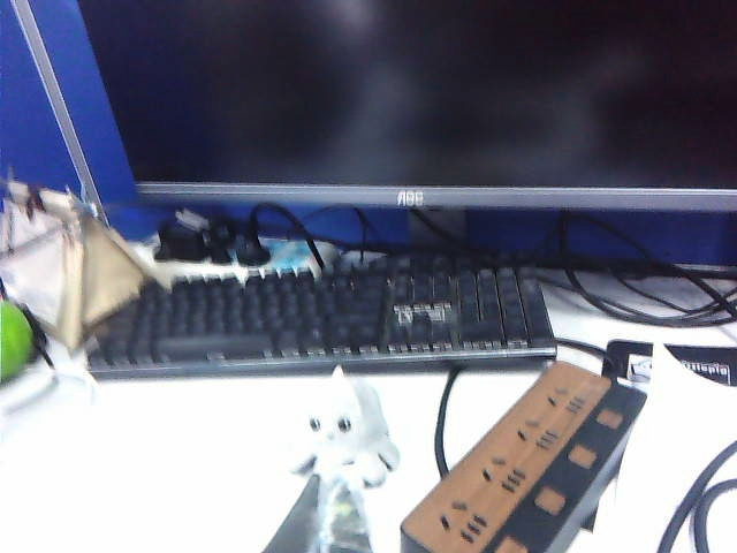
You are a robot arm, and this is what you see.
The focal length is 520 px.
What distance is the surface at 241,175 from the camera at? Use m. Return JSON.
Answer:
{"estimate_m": 0.519}
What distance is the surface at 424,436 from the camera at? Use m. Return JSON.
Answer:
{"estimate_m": 0.400}
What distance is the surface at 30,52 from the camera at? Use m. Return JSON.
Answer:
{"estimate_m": 0.689}
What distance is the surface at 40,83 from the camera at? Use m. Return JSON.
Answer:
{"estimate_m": 0.704}
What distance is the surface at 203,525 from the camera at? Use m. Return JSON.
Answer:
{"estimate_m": 0.350}
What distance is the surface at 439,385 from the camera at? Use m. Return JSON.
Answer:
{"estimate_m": 0.449}
